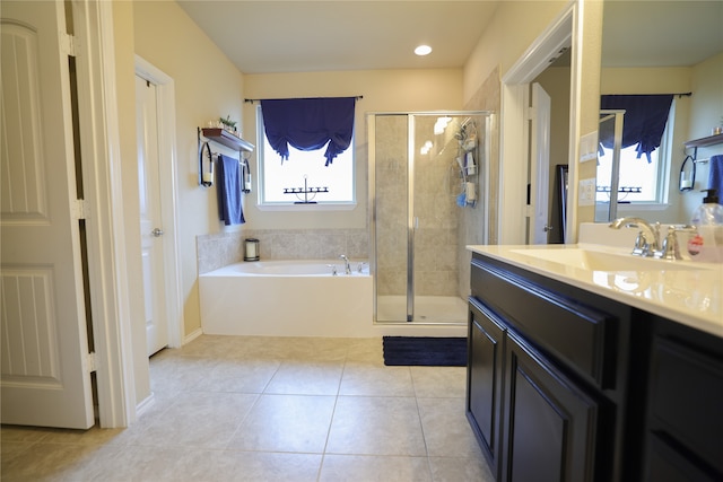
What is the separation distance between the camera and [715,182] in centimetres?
99

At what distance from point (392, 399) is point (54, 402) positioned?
5.47ft

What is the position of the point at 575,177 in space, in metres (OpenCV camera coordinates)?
(1.05, -0.31, 1.53)

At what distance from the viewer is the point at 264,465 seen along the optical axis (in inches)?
51.1

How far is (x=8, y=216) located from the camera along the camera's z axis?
1.41m

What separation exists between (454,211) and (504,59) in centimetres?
148

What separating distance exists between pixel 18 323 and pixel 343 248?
266 centimetres

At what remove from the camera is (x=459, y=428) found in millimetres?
1521

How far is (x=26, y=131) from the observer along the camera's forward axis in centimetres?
137

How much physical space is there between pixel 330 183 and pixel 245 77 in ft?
5.13

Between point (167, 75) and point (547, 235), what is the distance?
3251 mm

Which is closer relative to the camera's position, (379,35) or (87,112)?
(87,112)

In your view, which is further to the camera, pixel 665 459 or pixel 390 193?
pixel 390 193

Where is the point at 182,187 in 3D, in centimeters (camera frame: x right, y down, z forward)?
(-144, -43, 251)

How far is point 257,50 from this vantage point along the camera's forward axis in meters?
3.12

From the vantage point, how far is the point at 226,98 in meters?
3.23

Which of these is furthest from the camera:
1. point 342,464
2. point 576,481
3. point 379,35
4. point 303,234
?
point 303,234

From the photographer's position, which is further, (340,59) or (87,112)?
(340,59)

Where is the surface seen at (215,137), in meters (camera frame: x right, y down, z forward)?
(-1.30, -0.92, 2.77)

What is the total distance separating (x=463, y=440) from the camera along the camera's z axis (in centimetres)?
144

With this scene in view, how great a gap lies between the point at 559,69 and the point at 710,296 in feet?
8.79

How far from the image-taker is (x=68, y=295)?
1419mm

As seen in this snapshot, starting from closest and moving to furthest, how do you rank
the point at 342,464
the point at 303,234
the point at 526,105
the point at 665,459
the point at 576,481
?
the point at 665,459
the point at 576,481
the point at 342,464
the point at 526,105
the point at 303,234
